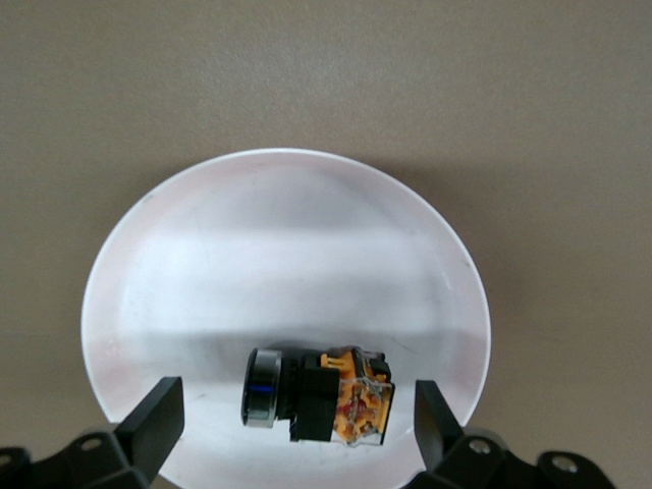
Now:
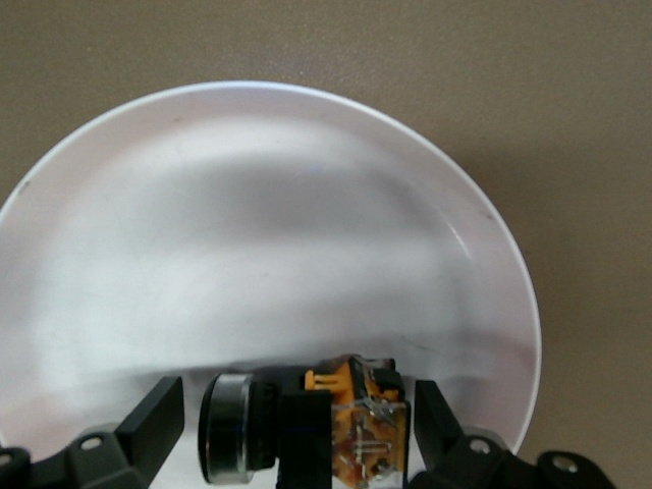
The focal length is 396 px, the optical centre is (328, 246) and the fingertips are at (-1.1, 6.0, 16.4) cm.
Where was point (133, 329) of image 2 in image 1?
[194, 304]
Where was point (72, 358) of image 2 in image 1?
[143, 321]
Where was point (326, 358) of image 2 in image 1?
[335, 346]
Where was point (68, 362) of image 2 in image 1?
[139, 324]
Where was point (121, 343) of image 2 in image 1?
[183, 314]
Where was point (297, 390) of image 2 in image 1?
[315, 366]
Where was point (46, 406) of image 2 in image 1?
[118, 356]
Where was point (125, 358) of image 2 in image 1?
[184, 325]
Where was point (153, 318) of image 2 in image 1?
[210, 298]
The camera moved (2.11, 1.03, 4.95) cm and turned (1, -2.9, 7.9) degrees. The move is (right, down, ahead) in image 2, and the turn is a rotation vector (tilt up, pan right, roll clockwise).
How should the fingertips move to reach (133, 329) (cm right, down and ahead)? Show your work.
Same point in image 1: (194, 304)
Lens distortion: small
Corrected for the turn = (194, 304) rotated by (-1, 2.9, -7.9) degrees = (225, 326)
Parallax in x = 225 - 133 = 92 px
Pixels from centre = 225 - 328 = -103 px
Depth = (focal length * move right - pixels from centre * move ahead) / parallax = (396 * 2.11 - (-103) * 4.95) / 92 = (835.56 - (-509.85)) / 92 = 1345.41 / 92 = 14.6 cm
Right of the camera = (x - centre x) * depth / focal length = (133 - 328) * 14.6 / 396 = -7.2 cm
Down from the camera = (y - centre y) * depth / focal length = (329 - 246) * 14.6 / 396 = 3.1 cm
From the fingertips = (right, down, depth) - fingertips = (-7.2, 3.1, 14.6) - (-1.1, 6.0, 16.4) = (-6.1, -2.9, -1.8) cm
Between the fingers? no
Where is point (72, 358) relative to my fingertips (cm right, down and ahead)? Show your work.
Same point in image 1: (143, 321)
Lens distortion: small
Corrected for the turn = (143, 321) rotated by (-1, 2.9, -7.9) degrees = (178, 349)
Parallax in x = 178 - 72 = 106 px
Pixels from centre = 178 - 328 = -150 px
Depth = (focal length * move right - pixels from centre * move ahead) / parallax = (396 * 2.11 - (-150) * 4.95) / 106 = (835.56 - (-742.5)) / 106 = 1578.06 / 106 = 14.9 cm
Right of the camera ~ -9.8 cm
Down from the camera ~ 4.3 cm
From the fingertips = (right, down, depth) - fingertips = (-9.8, 4.3, 14.9) - (-1.1, 6.0, 16.4) = (-8.7, -1.7, -1.5) cm
Between the fingers? no
